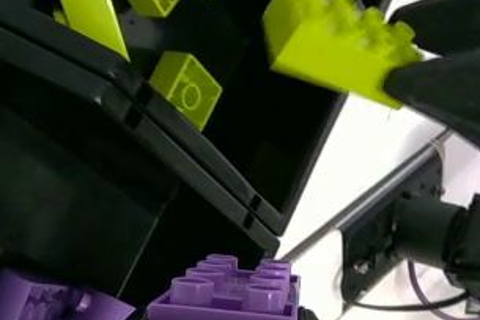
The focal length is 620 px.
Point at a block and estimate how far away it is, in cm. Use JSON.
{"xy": [323, 41], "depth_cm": 23.1}
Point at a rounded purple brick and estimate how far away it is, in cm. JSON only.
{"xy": [191, 292], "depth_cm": 14.0}
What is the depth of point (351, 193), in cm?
53.3
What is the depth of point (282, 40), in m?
0.23
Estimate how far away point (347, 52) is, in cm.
23.5
